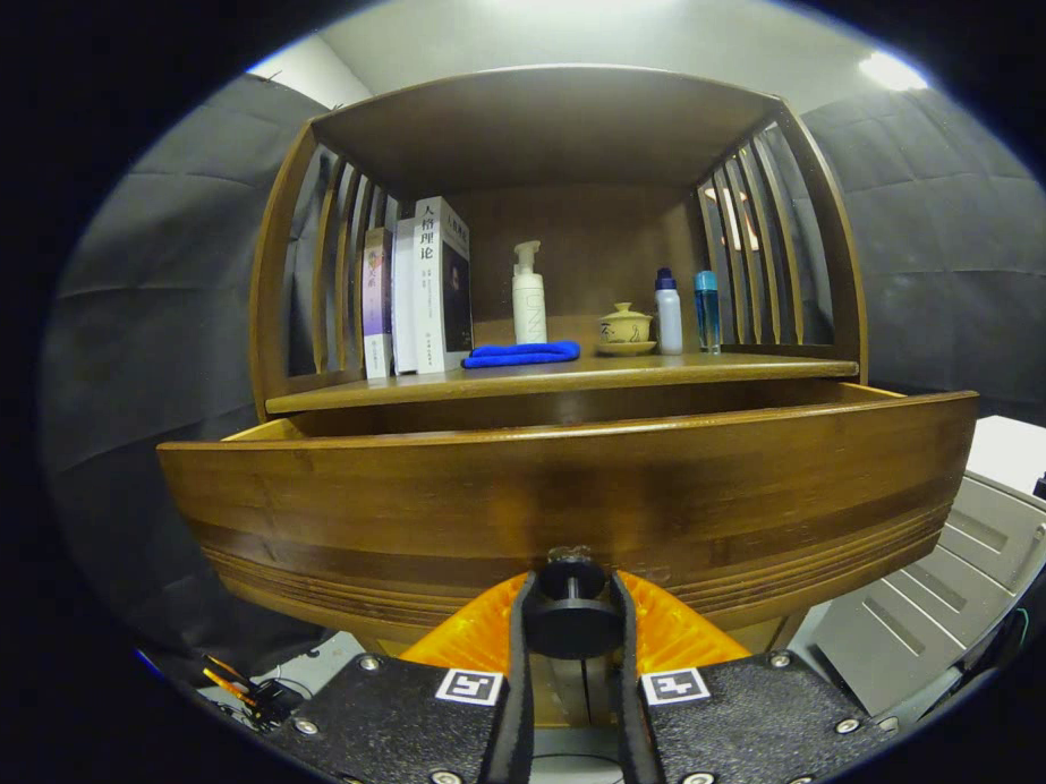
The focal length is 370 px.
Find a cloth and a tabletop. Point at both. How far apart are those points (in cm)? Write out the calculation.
Cloth: at (521, 355), depth ≈ 45.2 cm
Tabletop: at (563, 380), depth ≈ 25.4 cm
Difference in the image plane ≈ 8.5 cm
Depth difference = 45.2 - 25.4 = 19.8 cm
Distance = sqrt(difference in the image plane^2 + depth difference^2) = sqrt(8.5^2 + 19.8^2) = 21.5 cm
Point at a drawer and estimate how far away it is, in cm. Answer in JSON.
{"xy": [563, 499], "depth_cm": 14.0}
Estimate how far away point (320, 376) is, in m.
0.34
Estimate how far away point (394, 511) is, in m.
0.14
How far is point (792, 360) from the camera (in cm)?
29.2
